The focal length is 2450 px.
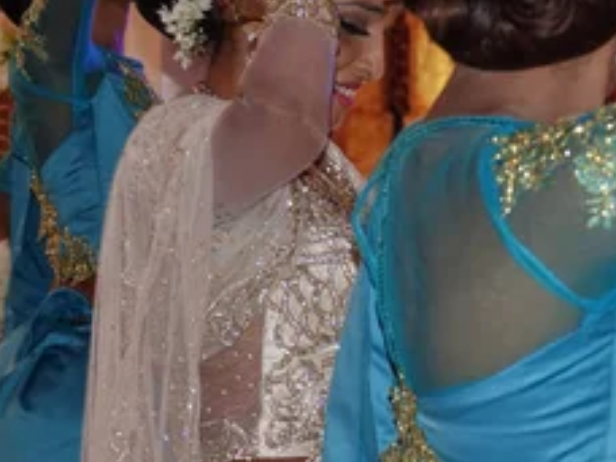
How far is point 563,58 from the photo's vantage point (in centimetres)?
211

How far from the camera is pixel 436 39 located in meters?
2.12

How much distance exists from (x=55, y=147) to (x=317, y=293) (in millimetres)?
885

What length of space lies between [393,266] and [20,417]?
1611 millimetres

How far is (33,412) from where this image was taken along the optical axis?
3640 mm

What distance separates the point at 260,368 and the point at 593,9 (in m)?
0.96

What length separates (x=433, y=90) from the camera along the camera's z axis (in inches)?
476

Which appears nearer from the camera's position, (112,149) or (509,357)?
(509,357)

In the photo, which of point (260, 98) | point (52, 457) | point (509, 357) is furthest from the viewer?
point (52, 457)

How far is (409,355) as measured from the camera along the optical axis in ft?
6.90

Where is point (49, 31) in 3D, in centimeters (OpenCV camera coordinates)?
(-38, -29, 359)

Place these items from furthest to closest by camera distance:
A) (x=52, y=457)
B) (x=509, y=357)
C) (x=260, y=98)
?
(x=52, y=457) → (x=260, y=98) → (x=509, y=357)

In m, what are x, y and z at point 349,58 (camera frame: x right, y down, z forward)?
(0.05, -0.22, 3.10)

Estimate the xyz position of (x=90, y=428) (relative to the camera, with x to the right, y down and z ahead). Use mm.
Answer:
(-251, 228, 2821)

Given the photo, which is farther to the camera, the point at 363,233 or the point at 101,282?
the point at 101,282

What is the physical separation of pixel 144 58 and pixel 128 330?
2.32 metres

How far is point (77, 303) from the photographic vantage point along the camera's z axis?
370cm

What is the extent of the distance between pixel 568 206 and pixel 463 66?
24 cm

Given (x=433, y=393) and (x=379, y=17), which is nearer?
(x=433, y=393)

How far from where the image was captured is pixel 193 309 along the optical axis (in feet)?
9.08

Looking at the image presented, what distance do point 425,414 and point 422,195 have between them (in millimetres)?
189

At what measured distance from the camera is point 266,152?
272cm

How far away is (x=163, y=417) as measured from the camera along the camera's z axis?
276cm
